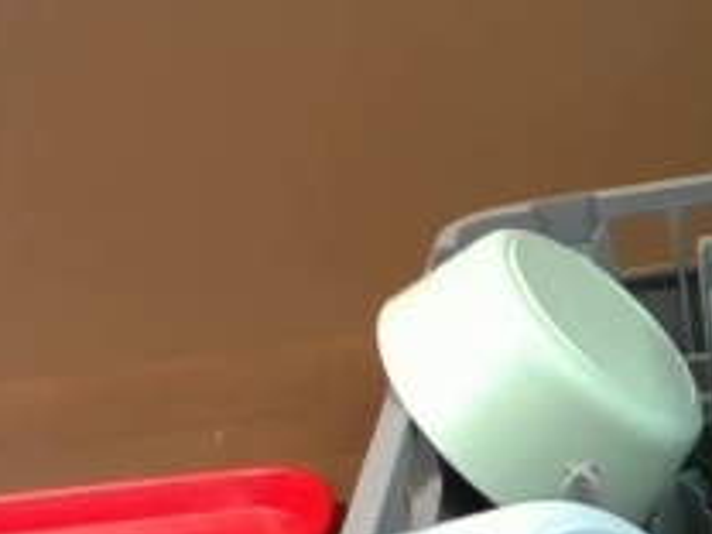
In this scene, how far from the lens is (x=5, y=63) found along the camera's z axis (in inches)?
25.52

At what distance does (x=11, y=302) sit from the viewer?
0.708 m

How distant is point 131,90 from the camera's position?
638 millimetres

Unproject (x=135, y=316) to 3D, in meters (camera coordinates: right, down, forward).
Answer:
(-0.126, 0.030, 0.693)

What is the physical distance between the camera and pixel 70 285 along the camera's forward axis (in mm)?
694

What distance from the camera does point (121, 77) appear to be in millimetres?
636

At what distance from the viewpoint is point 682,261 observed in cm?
47.8

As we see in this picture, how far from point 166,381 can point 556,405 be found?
38.0 centimetres

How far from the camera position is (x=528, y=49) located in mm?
575

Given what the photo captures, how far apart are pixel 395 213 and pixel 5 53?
0.733 feet

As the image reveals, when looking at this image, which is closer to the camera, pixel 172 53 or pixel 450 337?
pixel 450 337

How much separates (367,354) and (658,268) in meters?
0.201

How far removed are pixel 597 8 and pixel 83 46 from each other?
27.3cm

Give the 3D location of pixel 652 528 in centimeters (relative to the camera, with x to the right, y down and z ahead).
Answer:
(10.2, 9.1, 37.0)

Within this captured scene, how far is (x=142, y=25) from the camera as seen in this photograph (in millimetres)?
622

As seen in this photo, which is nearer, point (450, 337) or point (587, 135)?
point (450, 337)

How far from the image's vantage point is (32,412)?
67.0cm

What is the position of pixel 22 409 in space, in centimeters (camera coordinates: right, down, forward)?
(-18.6, 8.3, 67.8)

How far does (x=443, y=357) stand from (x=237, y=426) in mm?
270

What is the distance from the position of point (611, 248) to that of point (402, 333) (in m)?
0.162
